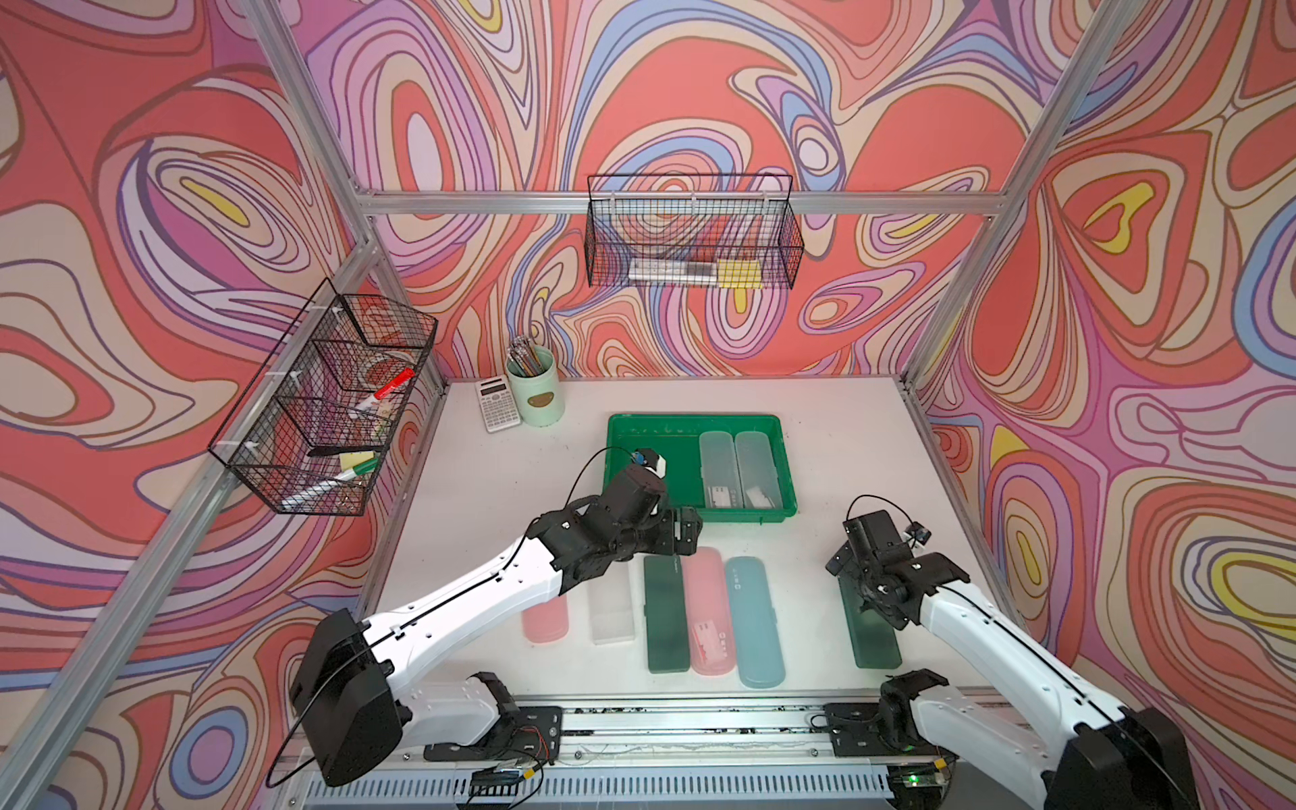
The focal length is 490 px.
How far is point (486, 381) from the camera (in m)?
1.218
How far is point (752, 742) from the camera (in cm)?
74.6
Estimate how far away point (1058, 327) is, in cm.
81.4
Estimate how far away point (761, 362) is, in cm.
123.2
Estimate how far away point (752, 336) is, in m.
1.184
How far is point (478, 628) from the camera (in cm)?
46.6
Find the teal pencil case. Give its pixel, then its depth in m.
(759, 651), 0.822 m
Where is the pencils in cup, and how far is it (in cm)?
(522, 353), 103.9 cm
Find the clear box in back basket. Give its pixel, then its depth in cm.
(665, 272), 83.5 cm
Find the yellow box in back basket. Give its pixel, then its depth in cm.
(748, 274), 93.8 cm
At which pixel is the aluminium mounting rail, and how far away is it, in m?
(763, 731), 0.763 m
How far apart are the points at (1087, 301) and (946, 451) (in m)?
0.454
